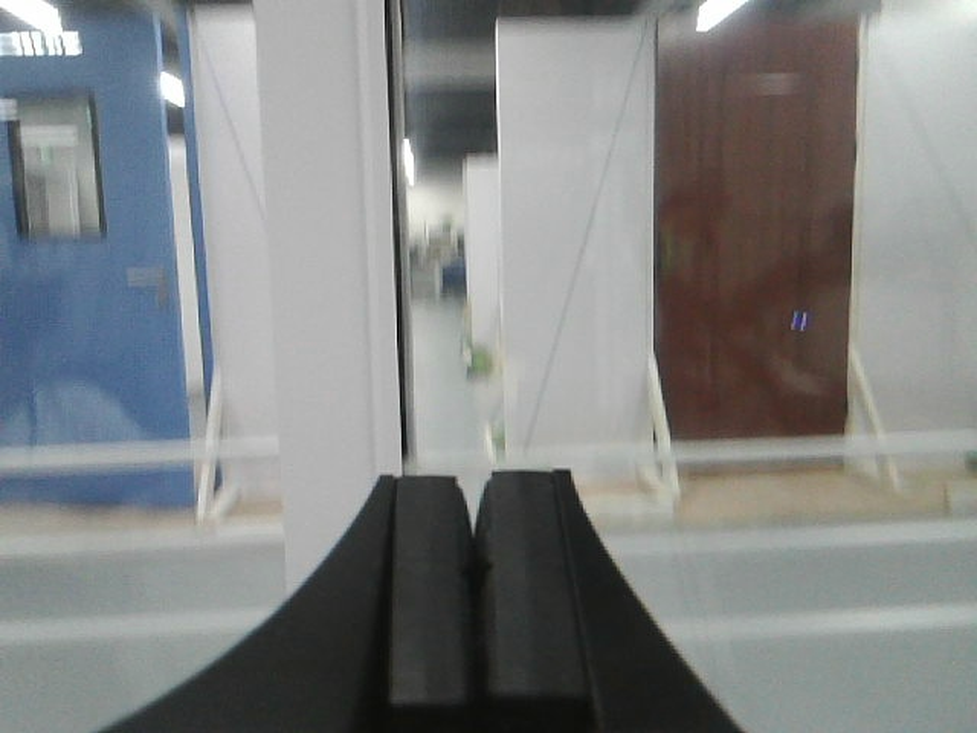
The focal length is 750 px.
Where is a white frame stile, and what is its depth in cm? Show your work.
Position in the image: (328, 275)
Endpoints: (273, 295), (396, 288)
Apparent size = sqrt((396 - 273)^2 + (295 - 288)^2) = 123 px
True size ≈ 7.6 cm
Distance = focal length * true size / apparent size = 750 * 7.6 / 123 = 46.3 cm
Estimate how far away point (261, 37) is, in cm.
45.5
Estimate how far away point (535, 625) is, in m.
0.081
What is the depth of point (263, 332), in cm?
50.8
